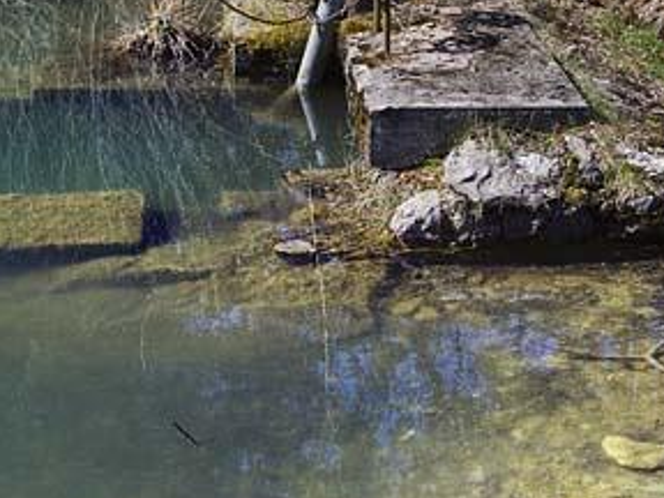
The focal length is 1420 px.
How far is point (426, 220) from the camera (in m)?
5.652
